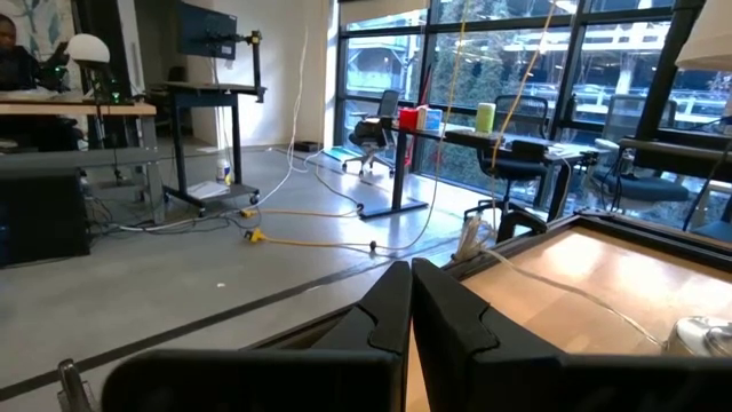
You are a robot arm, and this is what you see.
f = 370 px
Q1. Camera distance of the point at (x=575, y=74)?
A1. 296 cm.

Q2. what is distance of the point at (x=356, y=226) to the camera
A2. 271 cm.

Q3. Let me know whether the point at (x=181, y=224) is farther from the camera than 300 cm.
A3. Nope.

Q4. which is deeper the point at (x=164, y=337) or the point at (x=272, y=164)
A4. The point at (x=272, y=164).

